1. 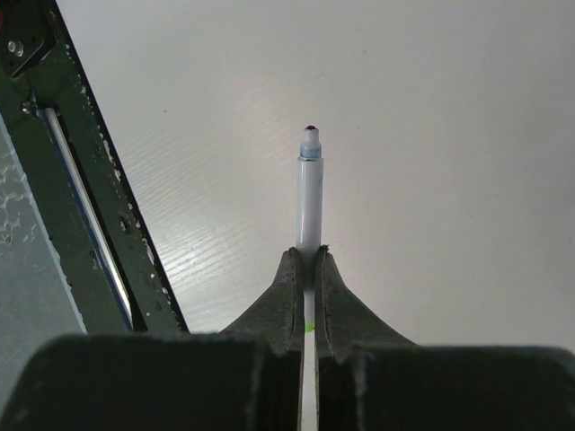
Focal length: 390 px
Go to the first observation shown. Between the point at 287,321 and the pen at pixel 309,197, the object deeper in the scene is the pen at pixel 309,197.
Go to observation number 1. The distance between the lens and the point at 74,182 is 14.9 in.
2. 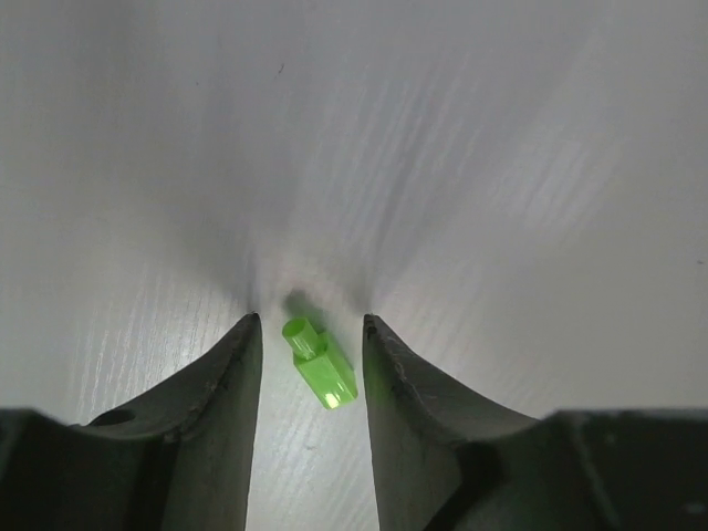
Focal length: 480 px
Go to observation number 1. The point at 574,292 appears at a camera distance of 8.1 in.
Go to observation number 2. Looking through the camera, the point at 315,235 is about 5.3 in away.
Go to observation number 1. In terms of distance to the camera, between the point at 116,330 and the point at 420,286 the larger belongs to the point at 116,330.
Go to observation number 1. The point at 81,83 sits 14.1 in from the camera.
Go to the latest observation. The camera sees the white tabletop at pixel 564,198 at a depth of 5.5 in.
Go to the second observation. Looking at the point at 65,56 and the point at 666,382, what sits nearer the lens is the point at 65,56.
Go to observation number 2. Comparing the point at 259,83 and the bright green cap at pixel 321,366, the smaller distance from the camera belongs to the point at 259,83.
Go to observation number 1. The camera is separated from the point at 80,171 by 14.7 in.
